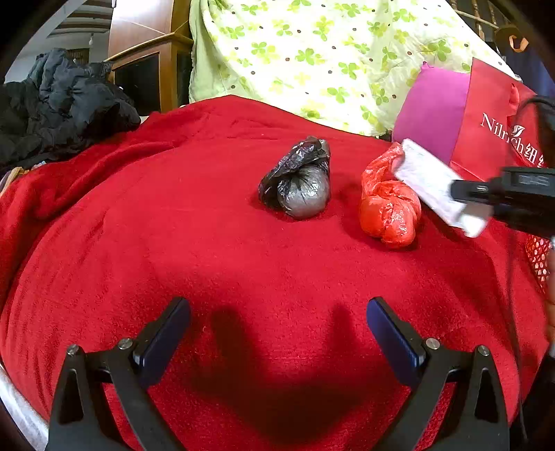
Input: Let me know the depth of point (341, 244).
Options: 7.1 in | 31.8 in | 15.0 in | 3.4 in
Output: 7.1 in
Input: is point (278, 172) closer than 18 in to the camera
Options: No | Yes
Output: Yes
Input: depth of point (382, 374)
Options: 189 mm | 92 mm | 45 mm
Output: 92 mm
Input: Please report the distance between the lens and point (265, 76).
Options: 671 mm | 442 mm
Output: 671 mm
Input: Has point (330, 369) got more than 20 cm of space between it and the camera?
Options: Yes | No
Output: No
